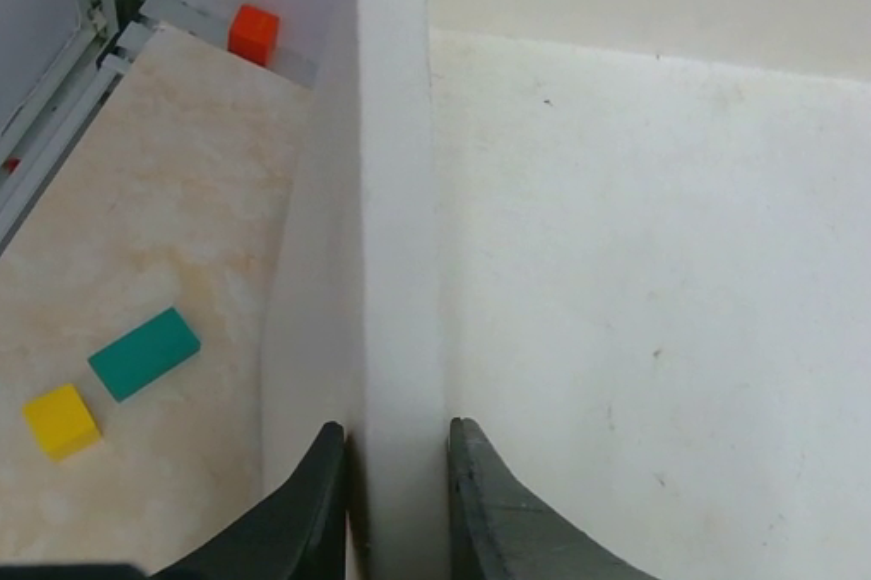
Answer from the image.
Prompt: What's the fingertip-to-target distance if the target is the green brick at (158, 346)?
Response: Around 0.261 metres to the green brick at (158, 346).

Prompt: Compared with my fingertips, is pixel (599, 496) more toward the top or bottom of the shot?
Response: Pixel (599, 496) is nearer the bottom of the shot than the fingertips.

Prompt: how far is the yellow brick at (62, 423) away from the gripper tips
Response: Looks like 0.251 metres.

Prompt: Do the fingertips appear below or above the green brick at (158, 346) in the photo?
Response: The fingertips appear below the green brick at (158, 346) in the photo.

